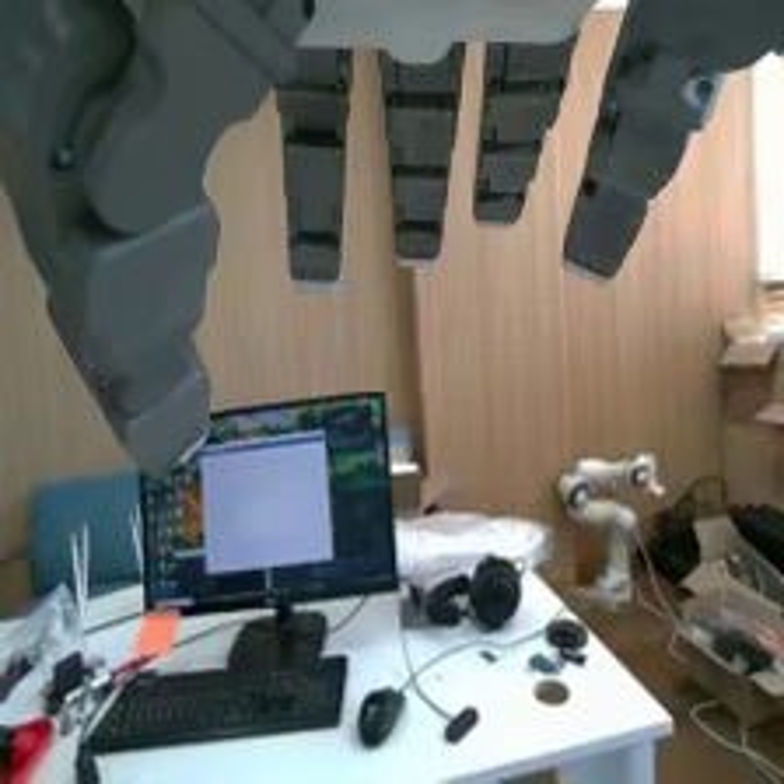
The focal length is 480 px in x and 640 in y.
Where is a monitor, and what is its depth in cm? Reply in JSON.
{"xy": [271, 509], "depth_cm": 102.4}
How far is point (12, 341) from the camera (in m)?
2.460
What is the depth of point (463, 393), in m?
2.614
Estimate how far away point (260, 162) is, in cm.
259.3
